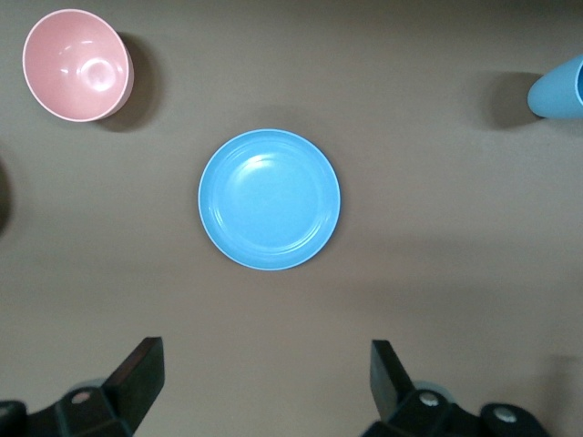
To reach the blue plate seen at column 270, row 191, which vertical direction in the picture must the blue cup travel?
down

is the blue plate seen at column 270, row 191 too wide for a gripper opening of 10 centimeters? True or false?
true

i want the pink bowl seen at column 77, row 67 where the blue cup seen at column 556, row 95 is. how far left/right, up/down and forward/back in camera terms? In cm, please.
61.5 right / 5.8 down / 5.6 back

In the frame, is the blue cup to the right or to the left of the blue plate seen at column 270, row 191?
right

